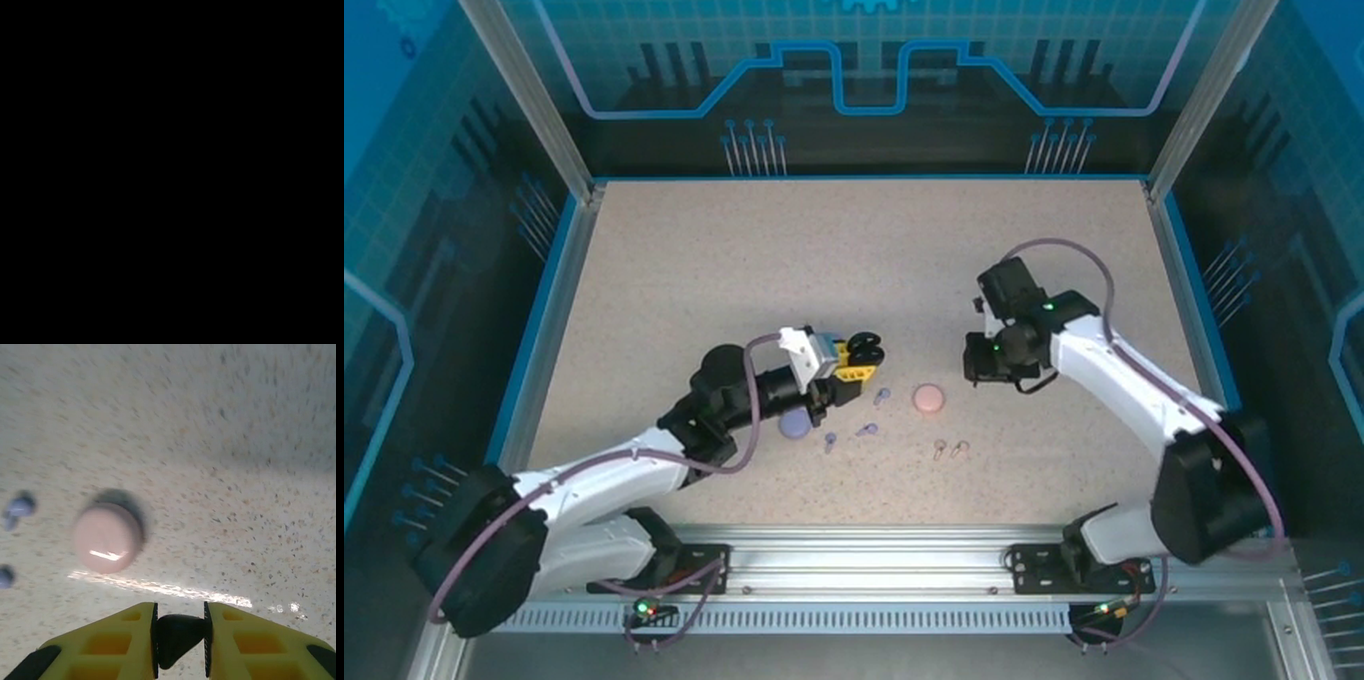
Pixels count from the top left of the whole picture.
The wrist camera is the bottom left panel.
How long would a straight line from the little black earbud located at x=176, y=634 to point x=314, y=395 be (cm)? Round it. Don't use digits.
fifteen centimetres

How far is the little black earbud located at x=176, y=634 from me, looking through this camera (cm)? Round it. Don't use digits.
nine centimetres

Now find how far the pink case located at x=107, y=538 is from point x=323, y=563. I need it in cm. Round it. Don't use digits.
fourteen centimetres

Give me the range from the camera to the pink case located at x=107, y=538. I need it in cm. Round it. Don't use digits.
eighteen centimetres

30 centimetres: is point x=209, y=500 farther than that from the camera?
no

